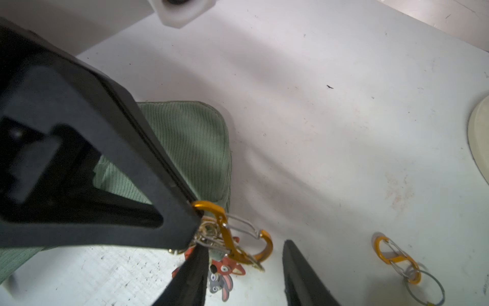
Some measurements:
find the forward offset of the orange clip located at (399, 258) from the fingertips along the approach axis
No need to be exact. 6 cm
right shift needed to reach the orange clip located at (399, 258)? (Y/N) Y
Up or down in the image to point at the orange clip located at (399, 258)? down
